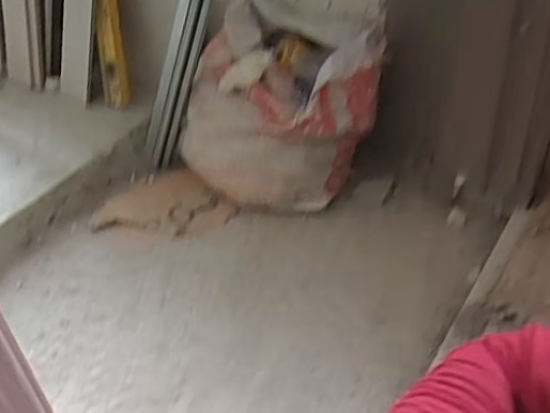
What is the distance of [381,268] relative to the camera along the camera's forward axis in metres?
1.048

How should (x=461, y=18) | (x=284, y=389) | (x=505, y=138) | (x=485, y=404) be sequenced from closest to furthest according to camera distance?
(x=485, y=404)
(x=284, y=389)
(x=505, y=138)
(x=461, y=18)

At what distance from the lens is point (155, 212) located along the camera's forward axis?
3.665 ft

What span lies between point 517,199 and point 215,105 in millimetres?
519

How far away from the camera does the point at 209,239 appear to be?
1.076m

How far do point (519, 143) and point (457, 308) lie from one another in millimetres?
279

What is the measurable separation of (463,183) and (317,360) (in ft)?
1.348

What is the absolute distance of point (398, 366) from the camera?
91.6 cm

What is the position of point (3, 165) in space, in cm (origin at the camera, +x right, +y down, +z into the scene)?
(-47.9, -7.3, 114.3)

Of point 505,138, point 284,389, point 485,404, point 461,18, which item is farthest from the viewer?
point 461,18

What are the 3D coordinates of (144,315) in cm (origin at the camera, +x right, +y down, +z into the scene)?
(-19.6, 16.3, 98.1)

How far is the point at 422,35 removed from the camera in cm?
111.6

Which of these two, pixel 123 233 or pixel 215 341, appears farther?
pixel 123 233

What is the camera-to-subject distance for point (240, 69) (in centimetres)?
108.7

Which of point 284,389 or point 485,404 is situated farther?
point 284,389

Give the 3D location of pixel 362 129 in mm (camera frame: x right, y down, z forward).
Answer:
(151, -133, 1132)

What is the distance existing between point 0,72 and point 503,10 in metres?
0.985

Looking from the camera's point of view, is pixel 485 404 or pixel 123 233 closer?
pixel 485 404

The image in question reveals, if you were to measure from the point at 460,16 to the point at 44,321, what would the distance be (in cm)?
84.2

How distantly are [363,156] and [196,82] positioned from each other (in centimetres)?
32.0

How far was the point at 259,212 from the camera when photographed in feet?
3.657

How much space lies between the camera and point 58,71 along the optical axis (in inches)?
48.85

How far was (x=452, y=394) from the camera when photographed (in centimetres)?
35.7
